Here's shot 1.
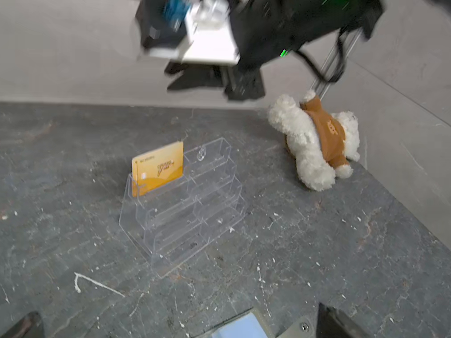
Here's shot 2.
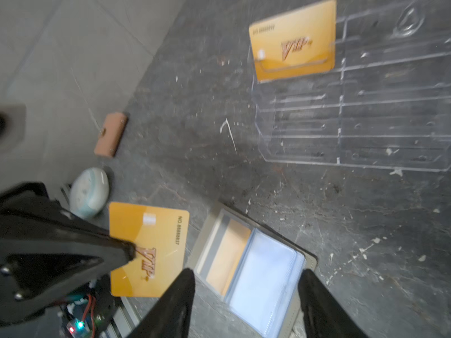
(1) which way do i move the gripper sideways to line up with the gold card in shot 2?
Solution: left
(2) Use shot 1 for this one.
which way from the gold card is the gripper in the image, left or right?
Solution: right
